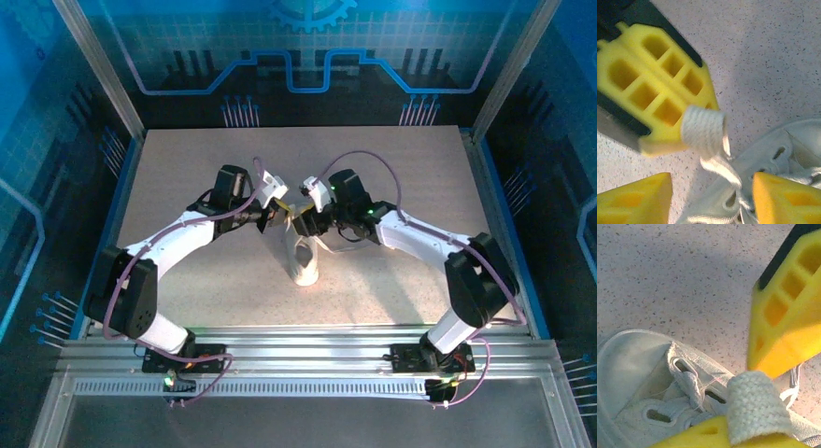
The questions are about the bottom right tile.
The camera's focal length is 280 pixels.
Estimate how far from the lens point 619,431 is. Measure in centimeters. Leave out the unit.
18.9

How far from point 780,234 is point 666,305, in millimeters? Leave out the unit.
196

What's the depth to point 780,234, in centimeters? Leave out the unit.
37.5

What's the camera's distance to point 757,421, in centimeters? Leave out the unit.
7.2

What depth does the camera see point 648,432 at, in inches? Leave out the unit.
7.4

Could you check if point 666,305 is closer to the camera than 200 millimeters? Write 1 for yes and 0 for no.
0

